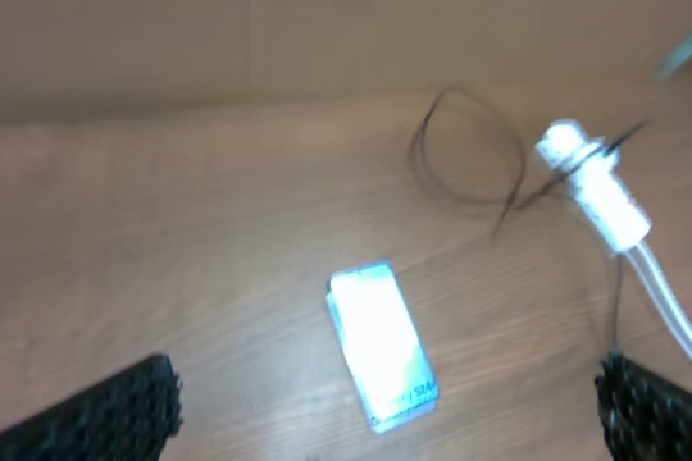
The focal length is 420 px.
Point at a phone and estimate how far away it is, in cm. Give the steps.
Pixel: (390, 366)
Edge pixels: (354, 269), (408, 420)
Apparent size = √((408 − 354)² + (420 − 269)²) = 160 px
Physical size ≈ 16.8 cm
Depth = focal length × physical size / apparent size = 420 × 16.8 / 160 = 44.1 cm
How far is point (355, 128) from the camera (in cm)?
58.5
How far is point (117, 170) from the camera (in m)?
0.47
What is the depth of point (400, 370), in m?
0.44
